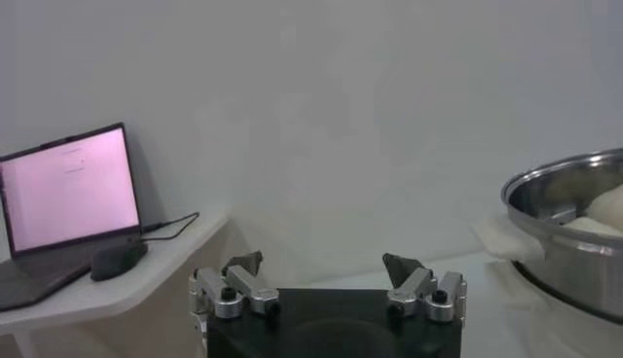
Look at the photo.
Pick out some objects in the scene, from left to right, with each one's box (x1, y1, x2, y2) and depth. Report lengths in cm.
laptop: [0, 124, 141, 310]; 71.8 cm
black computer mouse: [91, 240, 148, 281]; 48.9 cm
stainless steel pot: [501, 149, 623, 324]; 26.4 cm

